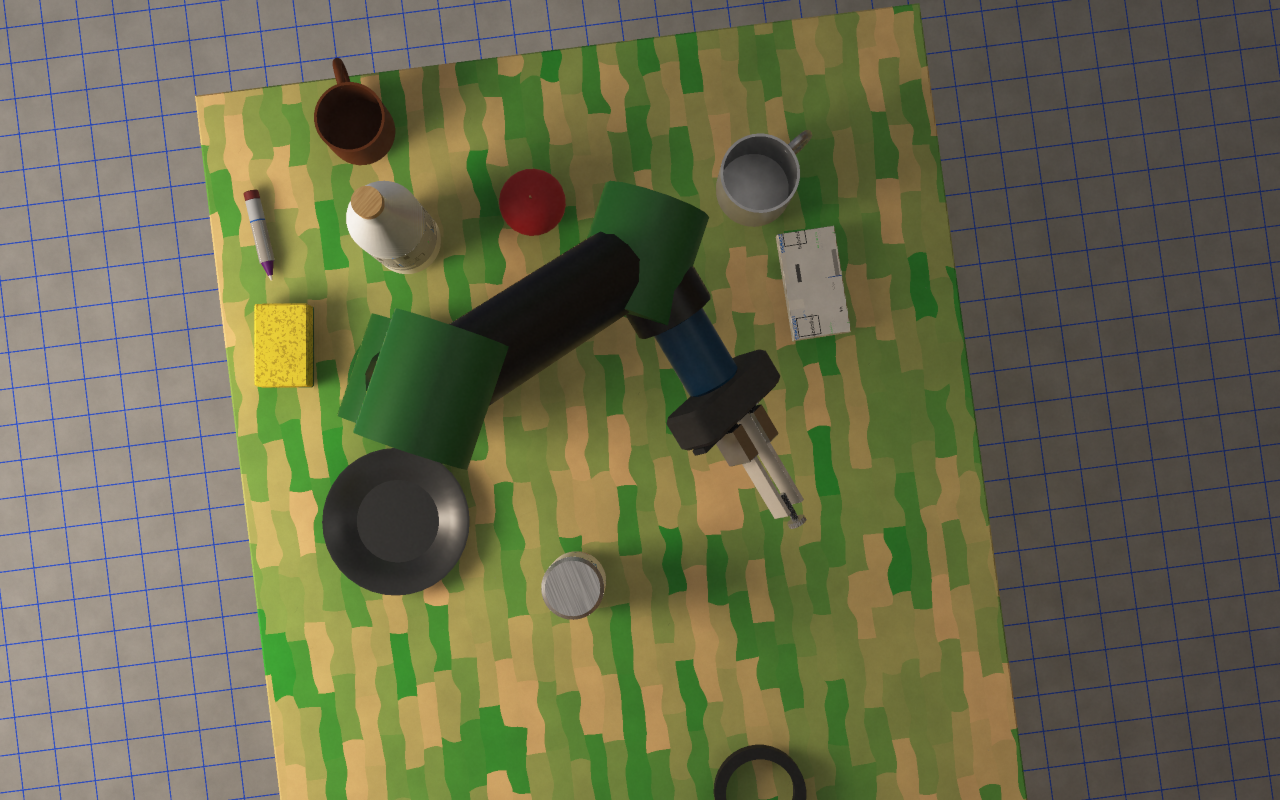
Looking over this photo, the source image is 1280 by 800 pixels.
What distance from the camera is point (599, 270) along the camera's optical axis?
1.65 metres

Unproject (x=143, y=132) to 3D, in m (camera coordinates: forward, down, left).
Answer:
(2.683, -0.400, 0.743)

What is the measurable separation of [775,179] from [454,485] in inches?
19.48

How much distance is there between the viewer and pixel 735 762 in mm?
1967

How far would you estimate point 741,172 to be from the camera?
201.0 cm

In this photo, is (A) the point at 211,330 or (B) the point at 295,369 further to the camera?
(A) the point at 211,330

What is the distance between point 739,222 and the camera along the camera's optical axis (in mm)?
2001

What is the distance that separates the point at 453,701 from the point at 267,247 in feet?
1.79

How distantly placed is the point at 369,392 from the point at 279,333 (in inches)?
17.96

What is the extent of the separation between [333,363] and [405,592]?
0.880 ft

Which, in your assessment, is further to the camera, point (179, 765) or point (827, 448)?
point (179, 765)

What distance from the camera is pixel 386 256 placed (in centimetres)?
183.7

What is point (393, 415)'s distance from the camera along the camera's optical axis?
1.52m

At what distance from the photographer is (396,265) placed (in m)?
1.92

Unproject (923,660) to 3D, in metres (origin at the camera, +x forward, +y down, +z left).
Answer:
(1.995, 0.290, -0.315)

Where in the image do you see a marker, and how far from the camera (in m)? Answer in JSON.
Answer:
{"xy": [260, 231], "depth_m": 1.994}

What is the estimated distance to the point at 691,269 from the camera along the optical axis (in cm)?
172.2

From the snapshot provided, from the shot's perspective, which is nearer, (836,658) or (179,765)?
(836,658)
